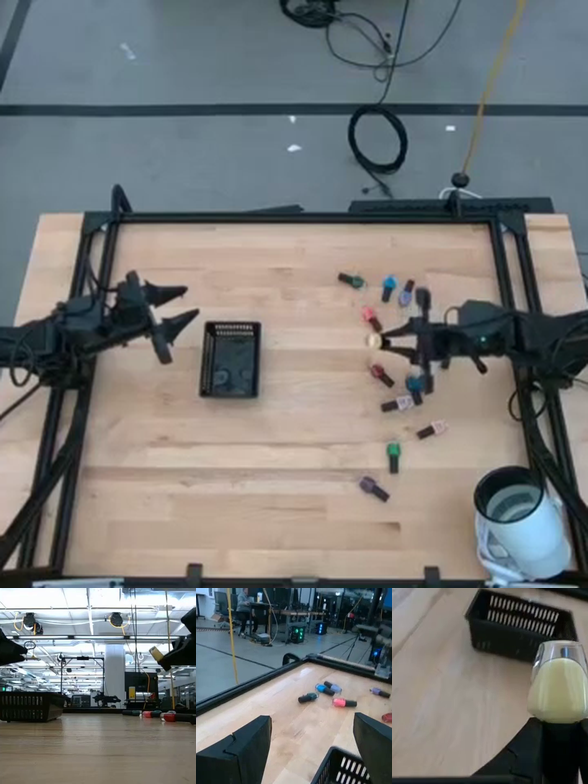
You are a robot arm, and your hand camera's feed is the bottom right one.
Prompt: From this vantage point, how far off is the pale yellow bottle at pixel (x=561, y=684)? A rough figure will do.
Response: ~0.09 metres.

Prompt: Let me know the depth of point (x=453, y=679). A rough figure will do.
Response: ~0.31 metres.

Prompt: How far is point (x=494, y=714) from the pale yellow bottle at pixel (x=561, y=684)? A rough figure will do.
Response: ~0.20 metres.

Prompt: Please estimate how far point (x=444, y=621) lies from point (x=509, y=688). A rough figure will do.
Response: ~0.17 metres.

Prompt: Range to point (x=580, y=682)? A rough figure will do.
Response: ~0.09 metres.

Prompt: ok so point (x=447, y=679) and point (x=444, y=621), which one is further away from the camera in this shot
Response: Point (x=444, y=621).

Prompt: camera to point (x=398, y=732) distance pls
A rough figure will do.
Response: ~0.24 metres.

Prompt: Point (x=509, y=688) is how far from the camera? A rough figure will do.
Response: ~0.31 metres.

